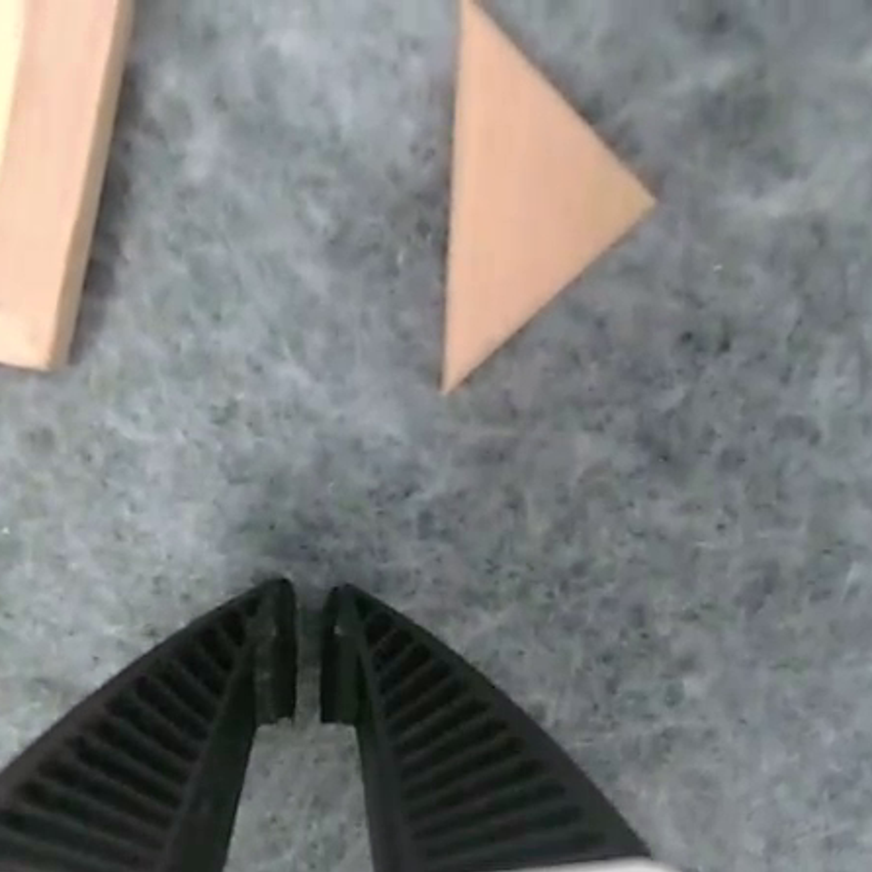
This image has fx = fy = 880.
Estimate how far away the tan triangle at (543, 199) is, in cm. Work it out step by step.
True size ~ 2.5 cm
Edge pixels: (449, 195), (654, 204)
Size in the image = sqrt((654 - 449)**2 + (204 - 195)**2) = 205 px
Distance from the camera = focal length * true size / size in the image = 880 * 2.5 / 205 = 10.7 cm
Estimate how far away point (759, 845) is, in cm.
13.5
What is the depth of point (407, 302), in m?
0.119
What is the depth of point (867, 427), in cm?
12.9
